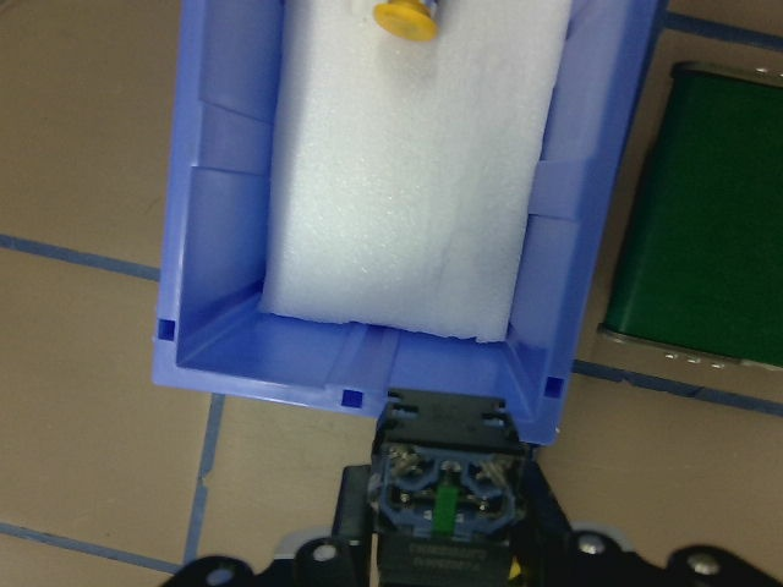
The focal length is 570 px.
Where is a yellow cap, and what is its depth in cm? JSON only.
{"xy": [406, 18], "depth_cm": 32.7}
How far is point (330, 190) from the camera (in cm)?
36.1
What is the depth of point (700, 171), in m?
0.320
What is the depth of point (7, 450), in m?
0.457
